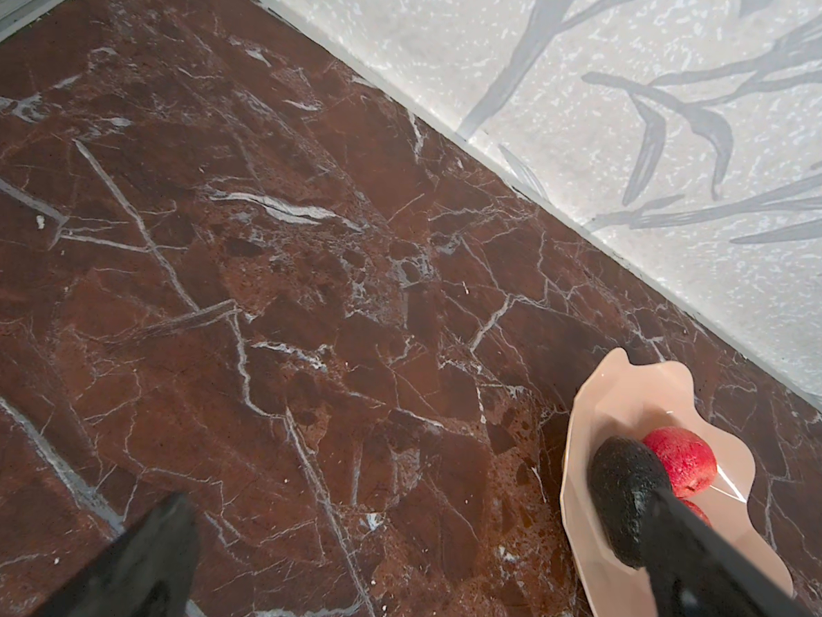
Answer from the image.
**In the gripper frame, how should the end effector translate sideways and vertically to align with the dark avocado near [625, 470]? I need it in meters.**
right 0.169 m; down 0.230 m

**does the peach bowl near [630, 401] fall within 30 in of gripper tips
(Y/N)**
Y

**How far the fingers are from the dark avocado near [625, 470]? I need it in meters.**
0.349 m

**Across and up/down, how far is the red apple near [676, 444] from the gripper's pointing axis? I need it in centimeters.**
right 22.6 cm; down 23.4 cm

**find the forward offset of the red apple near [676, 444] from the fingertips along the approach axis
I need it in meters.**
0.229 m

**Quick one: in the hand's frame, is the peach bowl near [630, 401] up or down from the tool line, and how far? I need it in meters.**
down 0.230 m

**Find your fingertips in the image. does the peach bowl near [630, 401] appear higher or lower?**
higher

